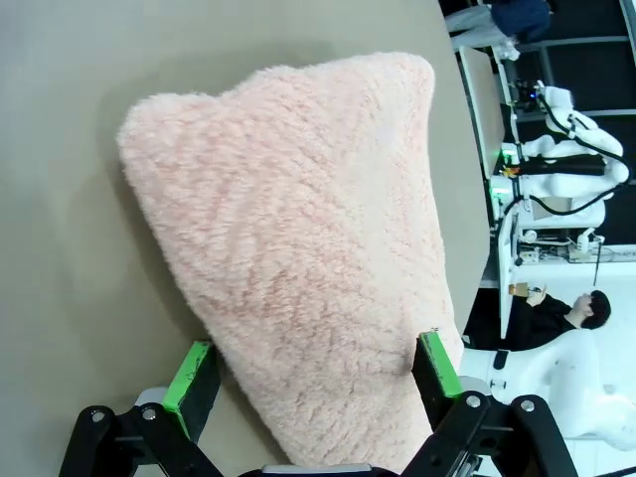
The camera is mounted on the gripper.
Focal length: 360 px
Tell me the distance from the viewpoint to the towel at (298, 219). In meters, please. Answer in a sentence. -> Measured from the camera, the towel at (298, 219) is 0.113m away.
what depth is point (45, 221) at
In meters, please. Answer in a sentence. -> The depth of point (45, 221) is 0.093m.
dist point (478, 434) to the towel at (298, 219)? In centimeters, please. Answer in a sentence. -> In the real scene, point (478, 434) and the towel at (298, 219) are separated by 8.6cm, point to point.
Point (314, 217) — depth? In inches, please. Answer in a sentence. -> From the viewpoint of this photo, point (314, 217) is 4.6in away.
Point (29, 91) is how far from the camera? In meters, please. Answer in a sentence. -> In this image, the depth of point (29, 91) is roughly 0.084m.
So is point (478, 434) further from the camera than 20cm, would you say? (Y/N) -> N.
